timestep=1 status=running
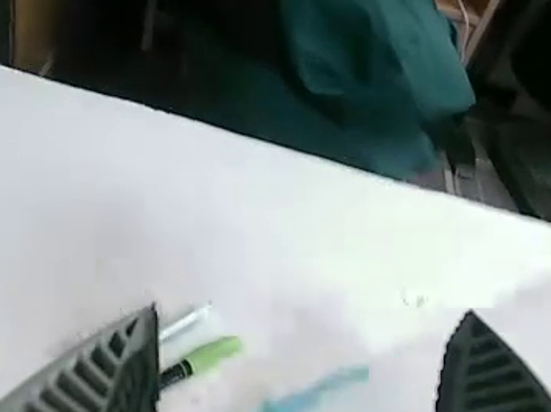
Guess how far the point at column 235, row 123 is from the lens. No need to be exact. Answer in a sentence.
The z-distance from the camera to the point at column 235, row 123 is 953 mm.
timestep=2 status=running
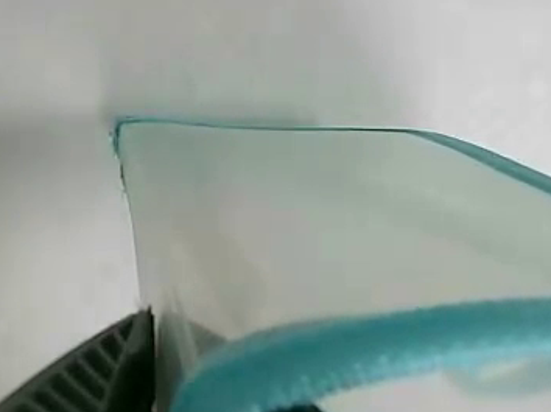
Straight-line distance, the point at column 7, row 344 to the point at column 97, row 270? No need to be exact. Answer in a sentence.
distance from the point at column 7, row 344 to the point at column 97, row 270 is roughly 48 mm
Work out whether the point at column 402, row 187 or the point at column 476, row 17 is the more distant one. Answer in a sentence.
Between the point at column 402, row 187 and the point at column 476, row 17, the object deeper in the scene is the point at column 476, row 17.
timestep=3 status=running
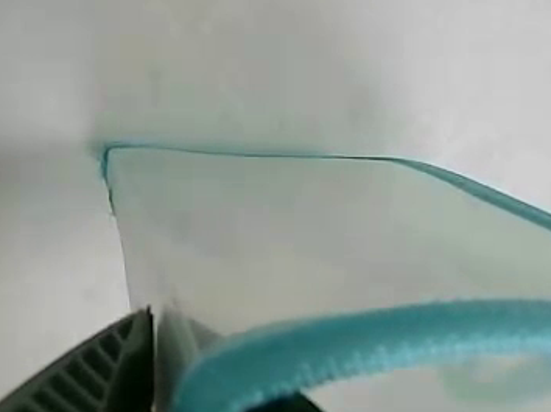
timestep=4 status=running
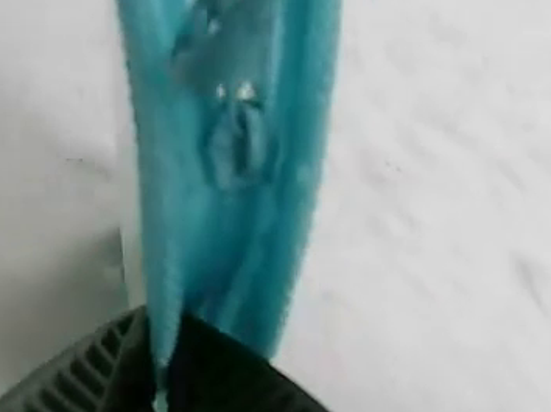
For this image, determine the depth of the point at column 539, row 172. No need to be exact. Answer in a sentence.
Measured from the camera, the point at column 539, row 172 is 343 mm away.
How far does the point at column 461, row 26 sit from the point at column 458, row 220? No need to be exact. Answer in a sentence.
The distance separating the point at column 458, row 220 and the point at column 461, row 26 is roughly 98 mm.
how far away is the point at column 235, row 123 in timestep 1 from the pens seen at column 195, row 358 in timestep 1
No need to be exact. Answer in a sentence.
The distance separating the pens seen at column 195, row 358 in timestep 1 and the point at column 235, row 123 in timestep 1 is roughly 567 mm.
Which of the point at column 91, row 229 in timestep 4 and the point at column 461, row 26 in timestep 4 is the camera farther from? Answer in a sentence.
Comparing the point at column 461, row 26 in timestep 4 and the point at column 91, row 229 in timestep 4, the more distant object is the point at column 461, row 26 in timestep 4.
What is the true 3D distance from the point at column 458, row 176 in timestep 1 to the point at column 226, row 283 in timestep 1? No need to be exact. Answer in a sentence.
Measured in 3D, the distance from the point at column 458, row 176 in timestep 1 to the point at column 226, row 283 in timestep 1 is 1662 mm.
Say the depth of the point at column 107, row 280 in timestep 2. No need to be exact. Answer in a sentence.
By my estimate, the point at column 107, row 280 in timestep 2 is 296 mm from the camera.
